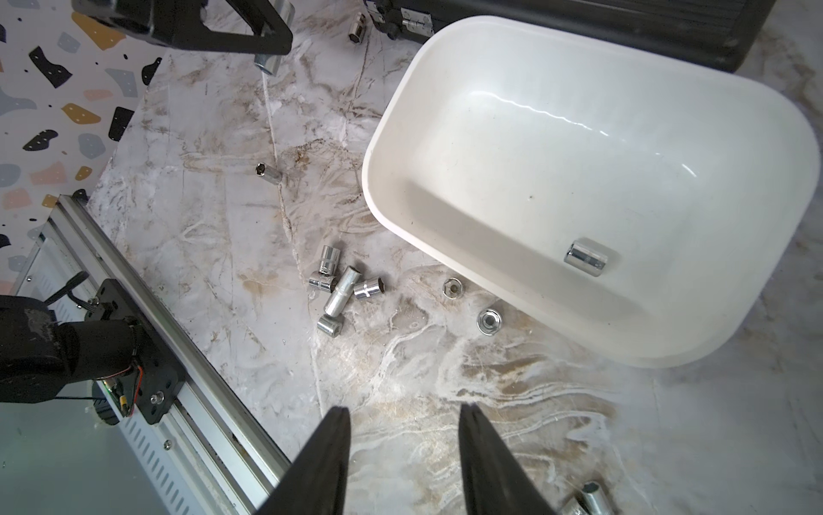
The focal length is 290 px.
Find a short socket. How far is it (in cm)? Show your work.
Position in the image: (370, 288)
Edges: (353, 293), (383, 284)
Span in pixels = √((383 − 353)² + (293 − 284)²) = 31 px
Actual span ≈ 3.0 cm
Distance from the camera = focal length × actual span / span in pixels = 290 × 3.0 / 31 = 28.1 cm
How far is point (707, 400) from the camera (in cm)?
19.5
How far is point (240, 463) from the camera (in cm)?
30.4
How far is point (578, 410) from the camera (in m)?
0.22
